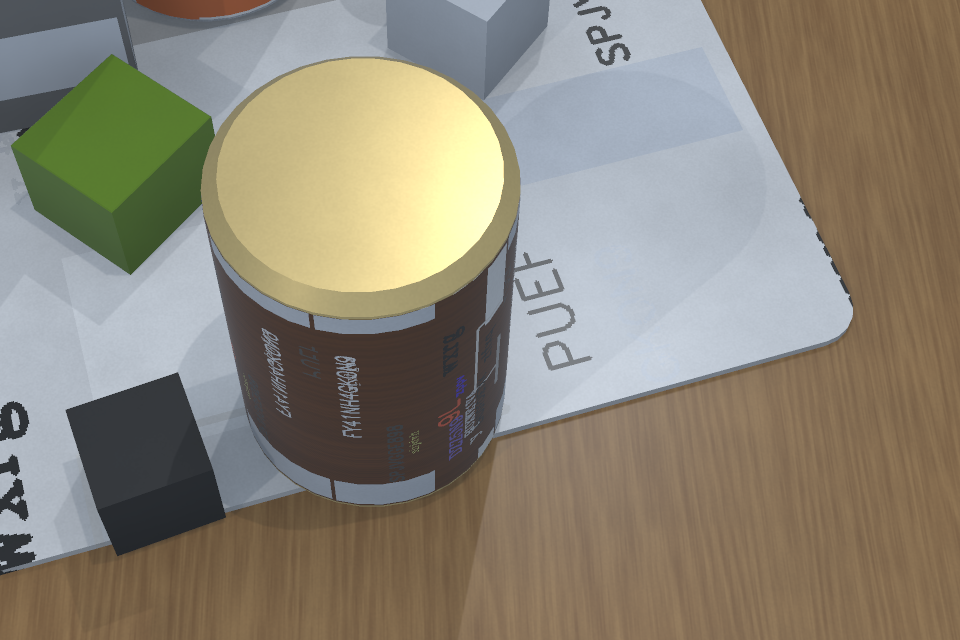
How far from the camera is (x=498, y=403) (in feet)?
1.460

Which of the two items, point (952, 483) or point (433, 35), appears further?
point (433, 35)

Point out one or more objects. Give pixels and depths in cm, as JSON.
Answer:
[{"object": "can", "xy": [366, 273], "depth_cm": 35.9}]

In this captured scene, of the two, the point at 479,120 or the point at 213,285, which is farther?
the point at 213,285

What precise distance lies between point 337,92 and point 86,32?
13.3cm

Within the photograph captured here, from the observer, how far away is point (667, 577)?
0.445 m

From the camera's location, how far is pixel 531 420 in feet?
1.525

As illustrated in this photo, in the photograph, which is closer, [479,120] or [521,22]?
[479,120]

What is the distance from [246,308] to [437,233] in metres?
0.049

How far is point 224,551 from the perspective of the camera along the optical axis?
44.5 centimetres

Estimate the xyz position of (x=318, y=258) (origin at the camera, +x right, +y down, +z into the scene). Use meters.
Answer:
(-0.036, -0.014, 0.361)

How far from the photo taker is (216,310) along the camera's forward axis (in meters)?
0.481

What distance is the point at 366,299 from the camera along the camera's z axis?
35.7cm

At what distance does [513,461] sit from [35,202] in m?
0.166

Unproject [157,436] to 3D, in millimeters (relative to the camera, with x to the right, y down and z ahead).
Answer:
(-84, 30, 425)

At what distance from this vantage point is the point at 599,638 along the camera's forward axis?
435mm

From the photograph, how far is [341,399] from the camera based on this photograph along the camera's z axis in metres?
0.392

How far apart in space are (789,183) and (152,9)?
0.701 feet
